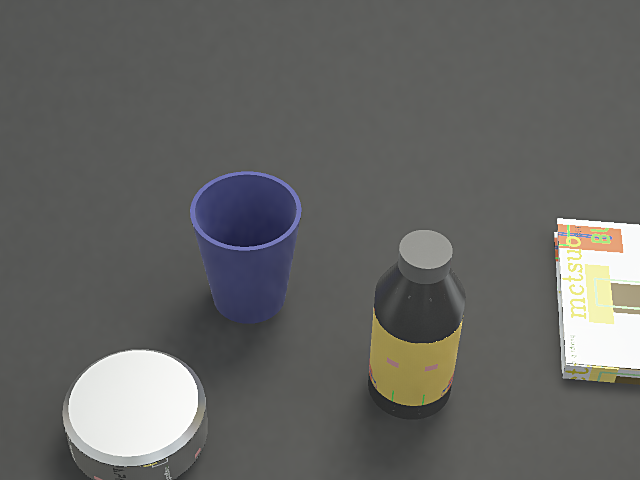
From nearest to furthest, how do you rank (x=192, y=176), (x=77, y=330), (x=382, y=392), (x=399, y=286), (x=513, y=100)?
(x=399, y=286) < (x=382, y=392) < (x=77, y=330) < (x=192, y=176) < (x=513, y=100)

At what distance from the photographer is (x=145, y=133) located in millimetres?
920

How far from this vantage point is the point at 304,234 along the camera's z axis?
0.849m

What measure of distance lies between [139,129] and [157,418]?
301 millimetres

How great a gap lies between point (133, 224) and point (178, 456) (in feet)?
0.719

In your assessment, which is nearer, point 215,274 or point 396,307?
point 396,307

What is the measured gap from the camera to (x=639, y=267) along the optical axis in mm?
812

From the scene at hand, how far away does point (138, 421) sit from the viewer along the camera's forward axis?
69.5cm

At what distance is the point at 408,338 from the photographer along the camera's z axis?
26.90 inches

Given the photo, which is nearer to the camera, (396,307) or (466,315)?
(396,307)

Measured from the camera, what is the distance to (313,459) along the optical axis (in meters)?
0.720

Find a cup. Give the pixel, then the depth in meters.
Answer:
(247, 223), 0.795 meters

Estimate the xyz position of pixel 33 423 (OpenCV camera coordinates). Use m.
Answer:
(-0.178, 0.114, 0.734)

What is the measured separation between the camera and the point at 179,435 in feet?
2.258

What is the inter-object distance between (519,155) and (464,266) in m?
0.127

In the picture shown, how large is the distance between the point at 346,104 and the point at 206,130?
0.115 metres

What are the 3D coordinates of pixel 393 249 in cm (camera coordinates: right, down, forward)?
(5.2, 0.7, 84.0)

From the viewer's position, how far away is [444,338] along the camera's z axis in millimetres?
688
